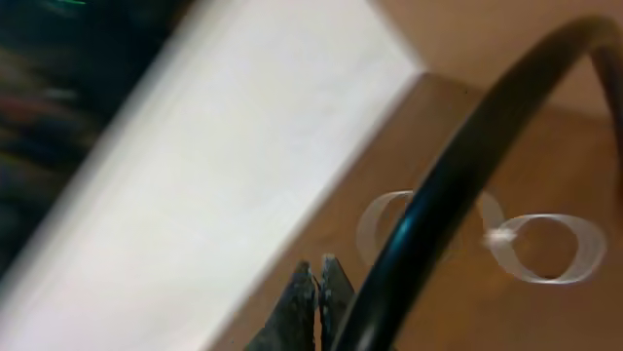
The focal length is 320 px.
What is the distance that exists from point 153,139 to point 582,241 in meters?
0.574

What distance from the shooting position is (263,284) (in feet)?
2.183

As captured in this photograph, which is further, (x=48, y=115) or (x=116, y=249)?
(x=48, y=115)

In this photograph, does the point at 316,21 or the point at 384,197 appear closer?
the point at 316,21

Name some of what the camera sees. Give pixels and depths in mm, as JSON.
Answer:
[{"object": "white wall", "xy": [225, 146], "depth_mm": 523}]

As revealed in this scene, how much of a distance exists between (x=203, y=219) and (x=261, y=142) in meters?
0.171

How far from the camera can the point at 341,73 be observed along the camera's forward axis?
569 mm

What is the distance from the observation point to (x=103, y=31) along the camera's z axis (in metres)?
0.913

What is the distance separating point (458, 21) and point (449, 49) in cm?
8.2

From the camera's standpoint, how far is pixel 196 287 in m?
0.618

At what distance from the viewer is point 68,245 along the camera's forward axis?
47.4cm

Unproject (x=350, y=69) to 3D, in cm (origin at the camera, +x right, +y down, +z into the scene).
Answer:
(7.7, -19.0, 57.5)

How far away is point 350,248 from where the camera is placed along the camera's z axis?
0.565 meters

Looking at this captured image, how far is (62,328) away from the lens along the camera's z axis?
52.2 cm

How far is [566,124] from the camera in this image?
42.7cm

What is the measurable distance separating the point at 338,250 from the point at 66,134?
3.215 ft

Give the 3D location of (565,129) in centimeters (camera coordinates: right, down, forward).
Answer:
(34.9, -6.1, 42.5)

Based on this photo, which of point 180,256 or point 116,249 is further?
point 180,256
